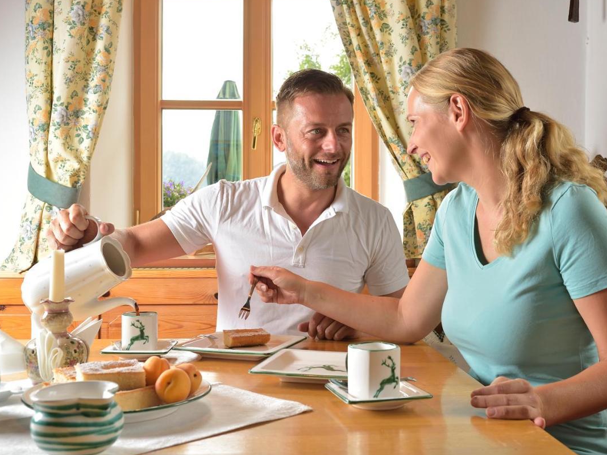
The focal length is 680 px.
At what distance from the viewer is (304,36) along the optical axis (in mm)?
3286

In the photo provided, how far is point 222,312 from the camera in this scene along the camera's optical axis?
6.72ft

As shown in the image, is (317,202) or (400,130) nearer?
(317,202)

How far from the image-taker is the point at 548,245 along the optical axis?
130 cm

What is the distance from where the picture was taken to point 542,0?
10.2 ft

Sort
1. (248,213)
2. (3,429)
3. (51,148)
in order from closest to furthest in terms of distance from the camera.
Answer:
(3,429) < (248,213) < (51,148)

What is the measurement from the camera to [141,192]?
3.25 m

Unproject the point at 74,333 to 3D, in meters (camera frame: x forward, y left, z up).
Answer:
(1.25, 0.41, -0.19)

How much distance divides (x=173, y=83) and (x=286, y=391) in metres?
2.39

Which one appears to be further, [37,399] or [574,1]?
[574,1]

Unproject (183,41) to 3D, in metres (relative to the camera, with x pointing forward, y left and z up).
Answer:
(3.27, 0.57, 0.89)

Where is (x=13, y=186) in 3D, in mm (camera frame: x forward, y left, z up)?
(3079, 1290, 185)

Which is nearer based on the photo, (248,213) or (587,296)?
(587,296)

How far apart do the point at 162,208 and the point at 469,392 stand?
2371mm

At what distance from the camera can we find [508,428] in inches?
37.8

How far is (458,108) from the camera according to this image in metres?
1.46

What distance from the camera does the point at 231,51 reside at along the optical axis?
129 inches

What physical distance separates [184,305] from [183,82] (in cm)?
112

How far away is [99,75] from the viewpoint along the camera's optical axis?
2920 millimetres

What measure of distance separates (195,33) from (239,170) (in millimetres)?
681

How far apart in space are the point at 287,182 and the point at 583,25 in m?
1.85

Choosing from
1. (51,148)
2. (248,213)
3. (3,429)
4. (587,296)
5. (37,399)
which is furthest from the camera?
(51,148)

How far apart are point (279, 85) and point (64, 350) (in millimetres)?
2335
